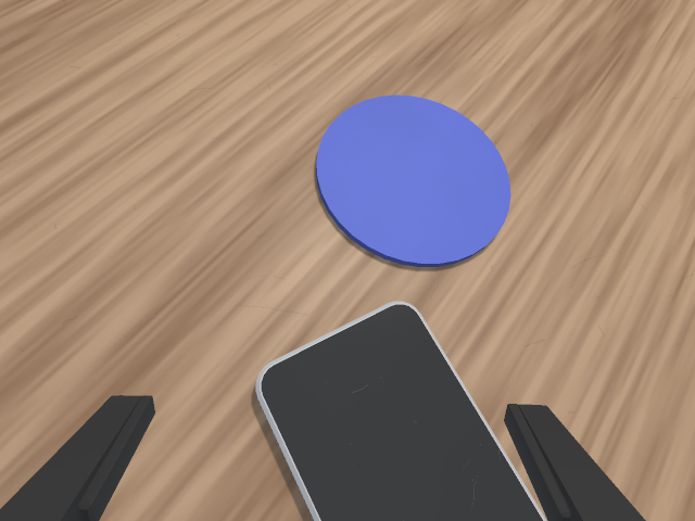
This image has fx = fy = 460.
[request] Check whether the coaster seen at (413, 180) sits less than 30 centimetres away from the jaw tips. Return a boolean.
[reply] True
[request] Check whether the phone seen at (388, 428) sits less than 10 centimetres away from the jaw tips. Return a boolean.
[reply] True
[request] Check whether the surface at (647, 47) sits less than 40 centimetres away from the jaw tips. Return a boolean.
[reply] True
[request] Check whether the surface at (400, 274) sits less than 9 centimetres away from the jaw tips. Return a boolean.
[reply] False
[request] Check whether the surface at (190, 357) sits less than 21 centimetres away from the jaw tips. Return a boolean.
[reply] True
